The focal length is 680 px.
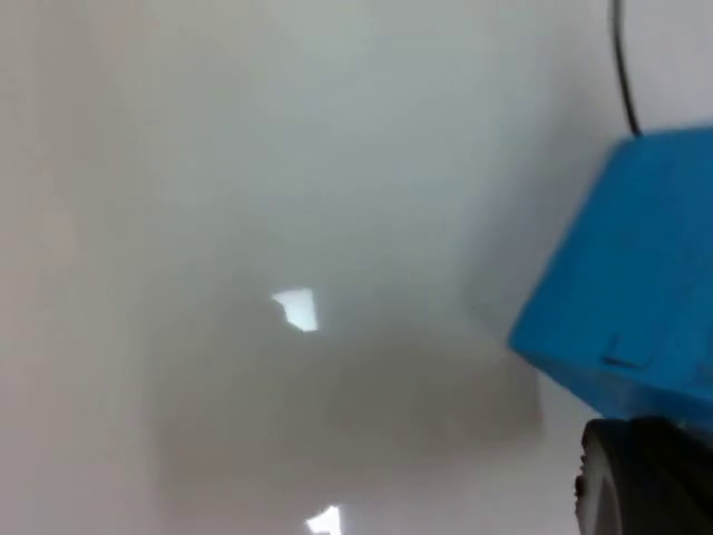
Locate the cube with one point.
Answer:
(635, 256)

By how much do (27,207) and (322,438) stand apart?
7.2 cm

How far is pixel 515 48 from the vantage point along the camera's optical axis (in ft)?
0.52

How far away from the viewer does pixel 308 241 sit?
141 mm

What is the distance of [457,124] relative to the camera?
0.15 m

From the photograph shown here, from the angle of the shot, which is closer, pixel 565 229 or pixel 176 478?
pixel 176 478

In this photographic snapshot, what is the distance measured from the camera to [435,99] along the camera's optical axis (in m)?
0.15

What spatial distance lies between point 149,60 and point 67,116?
0.02m

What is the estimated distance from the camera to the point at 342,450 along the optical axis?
14.6cm

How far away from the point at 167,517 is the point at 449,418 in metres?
0.06

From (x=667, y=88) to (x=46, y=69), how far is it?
14.3 cm

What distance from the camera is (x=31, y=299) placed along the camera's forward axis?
12.2cm

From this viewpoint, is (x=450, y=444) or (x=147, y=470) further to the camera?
(x=450, y=444)

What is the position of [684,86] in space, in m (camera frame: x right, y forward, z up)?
(0.083, 0.176, 0.049)

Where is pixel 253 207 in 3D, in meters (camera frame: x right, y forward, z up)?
(-0.021, 0.136, 0.014)

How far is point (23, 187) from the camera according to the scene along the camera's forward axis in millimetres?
121

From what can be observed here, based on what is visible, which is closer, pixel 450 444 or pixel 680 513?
pixel 680 513

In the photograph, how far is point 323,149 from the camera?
14.1 centimetres
